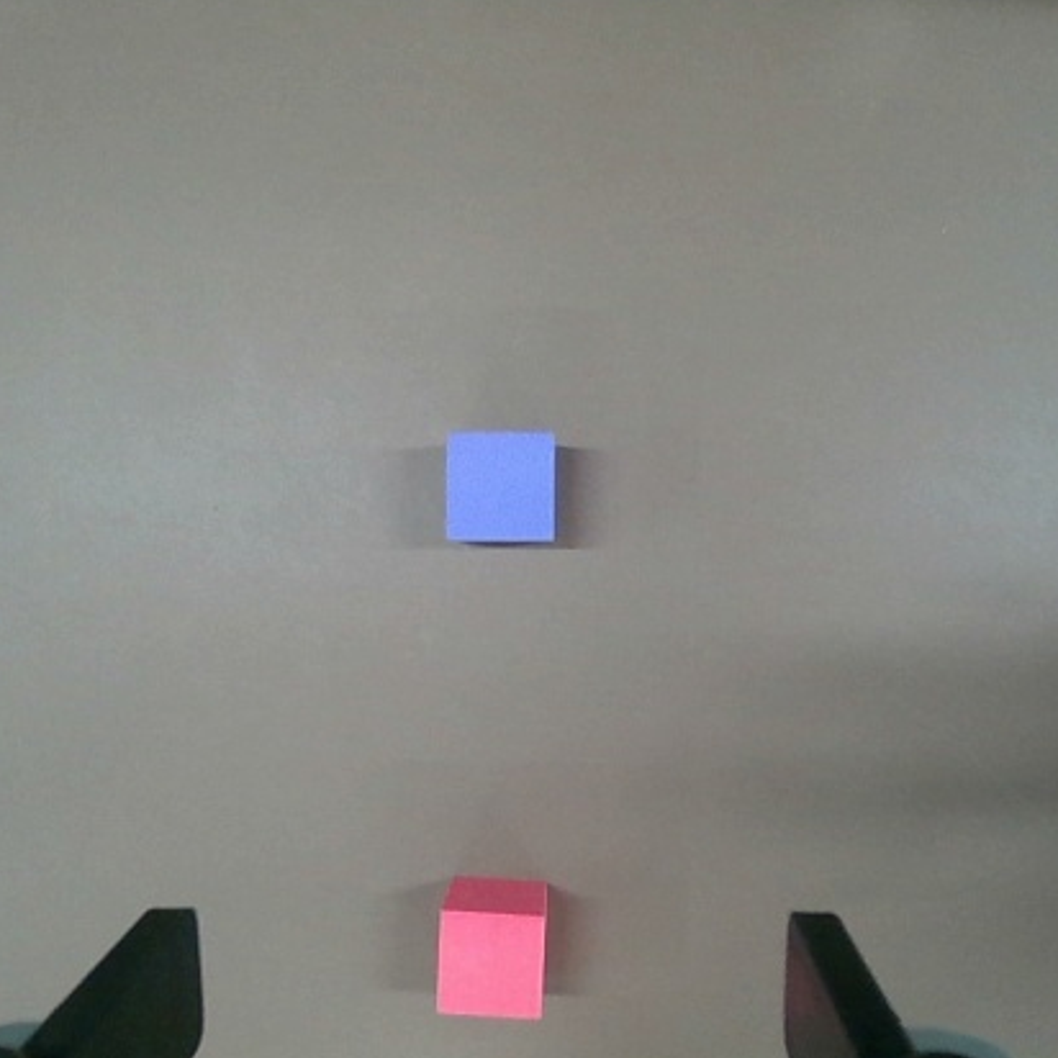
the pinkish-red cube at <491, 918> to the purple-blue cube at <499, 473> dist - 25.3 cm
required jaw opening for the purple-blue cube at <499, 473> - 5.9 cm
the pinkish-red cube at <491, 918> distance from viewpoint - 56.9 cm
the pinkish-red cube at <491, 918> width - 5.9 cm
